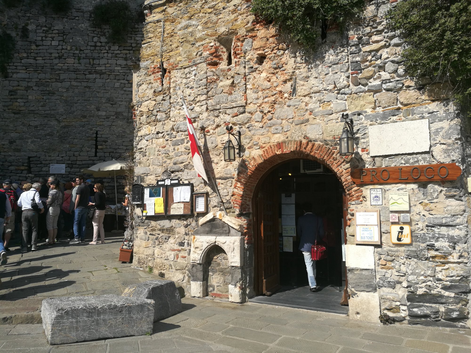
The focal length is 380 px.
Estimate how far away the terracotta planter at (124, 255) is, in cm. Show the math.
Edge pixels: (126, 249), (124, 262)
True span ≈ 25.6 cm
Span in the image = √((126 − 124)² + (262 − 249)²) = 13 px
Distance from the camera = focal length × true span / span in the image = 380 × 25.6 / 13 = 748.3 cm
